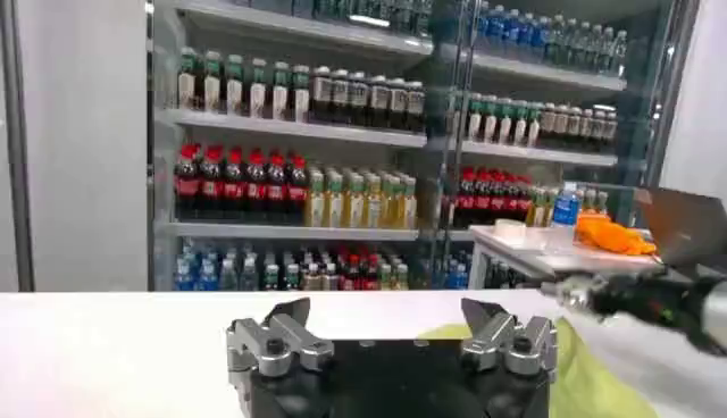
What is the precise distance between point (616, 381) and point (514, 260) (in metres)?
0.699

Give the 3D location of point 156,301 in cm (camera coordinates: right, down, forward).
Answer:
(-30.7, 12.9, 54.8)

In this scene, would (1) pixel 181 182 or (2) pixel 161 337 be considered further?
(1) pixel 181 182

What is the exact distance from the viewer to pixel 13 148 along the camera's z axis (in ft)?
4.950

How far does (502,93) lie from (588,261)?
950 mm

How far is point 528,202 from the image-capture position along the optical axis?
1606 millimetres

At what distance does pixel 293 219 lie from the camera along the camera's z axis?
1349 mm

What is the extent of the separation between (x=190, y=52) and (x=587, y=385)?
131.1 centimetres

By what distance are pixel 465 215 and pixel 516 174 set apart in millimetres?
519

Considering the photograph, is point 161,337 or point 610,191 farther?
point 610,191

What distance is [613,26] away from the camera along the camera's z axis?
1687 millimetres

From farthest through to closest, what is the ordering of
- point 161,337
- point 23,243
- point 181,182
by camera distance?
point 23,243
point 181,182
point 161,337

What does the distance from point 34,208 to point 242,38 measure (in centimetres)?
115.3

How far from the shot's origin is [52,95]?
4.973ft

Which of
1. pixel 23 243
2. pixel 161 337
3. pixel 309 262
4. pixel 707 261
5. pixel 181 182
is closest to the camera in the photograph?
pixel 161 337

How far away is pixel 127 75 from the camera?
1557mm

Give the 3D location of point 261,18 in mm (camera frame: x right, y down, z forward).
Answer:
(-332, -629, 1202)

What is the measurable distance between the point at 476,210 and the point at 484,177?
0.472ft

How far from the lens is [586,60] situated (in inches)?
63.77

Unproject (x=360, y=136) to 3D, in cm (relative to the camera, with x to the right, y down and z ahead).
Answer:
(-1.5, -27.1, 132.4)

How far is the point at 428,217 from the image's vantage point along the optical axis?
1.399 meters

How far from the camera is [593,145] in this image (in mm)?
1725

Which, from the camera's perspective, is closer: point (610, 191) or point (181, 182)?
point (181, 182)
